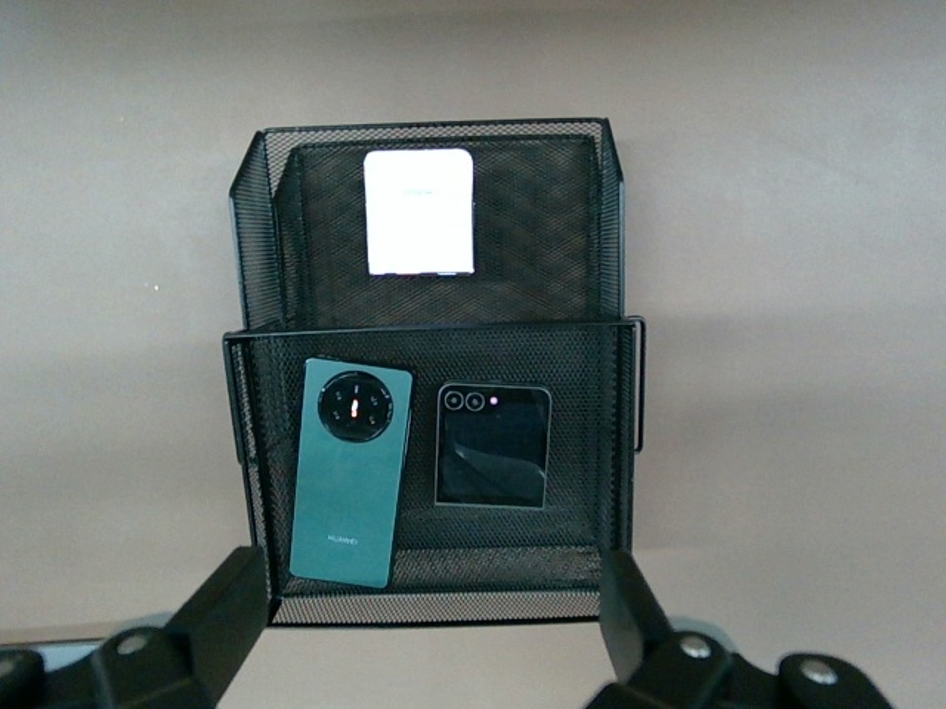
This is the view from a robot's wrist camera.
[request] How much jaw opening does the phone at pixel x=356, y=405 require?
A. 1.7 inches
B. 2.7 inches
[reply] B
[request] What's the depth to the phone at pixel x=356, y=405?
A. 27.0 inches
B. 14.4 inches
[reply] B
